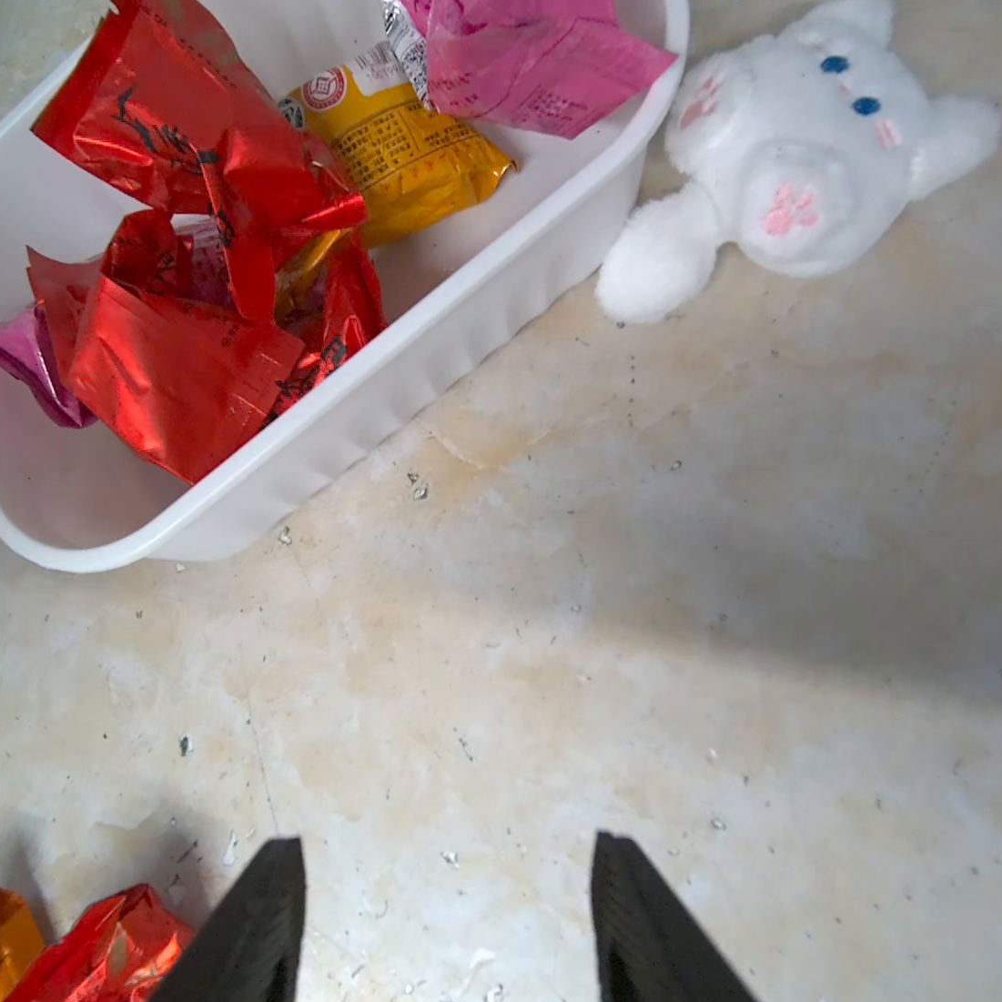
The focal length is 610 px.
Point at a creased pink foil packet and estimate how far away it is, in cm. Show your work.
Position in the image: (531, 57)
Edge pixels: (427, 65), (671, 65)
Size in pixels = 671 - 427 = 244 px
Real size: about 6.0 cm
Depth = focal length * real size / size in pixels = 610 * 6.0 / 244 = 15.0 cm
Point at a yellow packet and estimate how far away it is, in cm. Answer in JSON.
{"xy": [422, 164], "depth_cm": 20.0}
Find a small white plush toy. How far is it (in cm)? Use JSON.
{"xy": [811, 137], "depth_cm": 17.0}
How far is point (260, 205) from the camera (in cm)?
17.5
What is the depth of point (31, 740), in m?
0.24
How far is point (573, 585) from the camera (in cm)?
20.3
